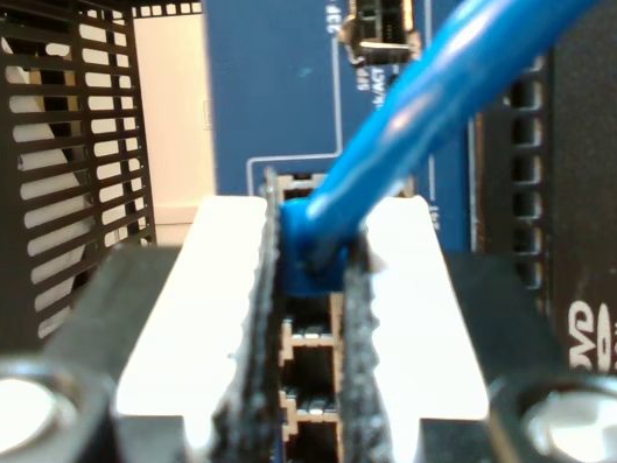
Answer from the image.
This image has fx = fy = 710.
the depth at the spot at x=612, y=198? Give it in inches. Roughly 4.2 inches
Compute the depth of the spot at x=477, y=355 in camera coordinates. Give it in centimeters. Roughly 7.3 centimeters
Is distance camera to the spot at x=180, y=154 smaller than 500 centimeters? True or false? True
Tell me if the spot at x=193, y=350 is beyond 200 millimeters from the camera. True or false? False
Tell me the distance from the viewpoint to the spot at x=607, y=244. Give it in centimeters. Roughly 10.8 centimeters
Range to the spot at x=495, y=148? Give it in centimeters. Roughly 10.9 centimeters
